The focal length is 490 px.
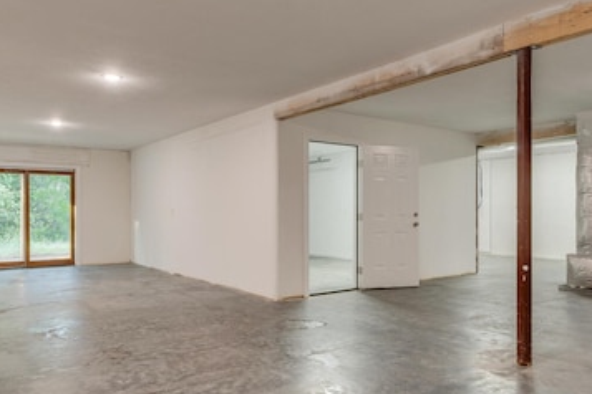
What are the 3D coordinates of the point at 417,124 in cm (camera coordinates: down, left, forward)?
(-111, -189, 773)

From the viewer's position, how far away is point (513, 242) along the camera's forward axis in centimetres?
1159

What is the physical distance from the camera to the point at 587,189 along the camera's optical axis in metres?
6.55

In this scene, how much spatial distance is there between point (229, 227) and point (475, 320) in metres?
3.55

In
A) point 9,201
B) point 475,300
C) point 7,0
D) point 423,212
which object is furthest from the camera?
point 9,201

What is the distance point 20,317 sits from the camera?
5.06m

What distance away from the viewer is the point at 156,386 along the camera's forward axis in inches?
120

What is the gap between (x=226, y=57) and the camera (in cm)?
429

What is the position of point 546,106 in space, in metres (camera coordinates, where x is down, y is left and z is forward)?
(-1.15, -3.22, 6.40)

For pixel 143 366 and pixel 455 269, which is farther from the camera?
pixel 455 269

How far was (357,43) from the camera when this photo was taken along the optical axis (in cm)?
402

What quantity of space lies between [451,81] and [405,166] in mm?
2138

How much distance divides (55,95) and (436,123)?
210 inches

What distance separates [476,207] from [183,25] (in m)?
6.52

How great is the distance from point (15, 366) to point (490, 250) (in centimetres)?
1108

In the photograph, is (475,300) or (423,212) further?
(423,212)

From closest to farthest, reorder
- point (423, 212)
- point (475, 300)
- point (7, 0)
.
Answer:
point (7, 0) < point (475, 300) < point (423, 212)

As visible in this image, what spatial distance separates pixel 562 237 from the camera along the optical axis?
1073cm

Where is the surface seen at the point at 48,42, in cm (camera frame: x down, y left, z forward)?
(-121, 194, 387)

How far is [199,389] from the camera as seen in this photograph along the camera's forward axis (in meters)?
3.00

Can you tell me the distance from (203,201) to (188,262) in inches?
45.5

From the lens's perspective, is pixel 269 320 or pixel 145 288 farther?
pixel 145 288

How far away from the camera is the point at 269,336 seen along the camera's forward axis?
4266 mm
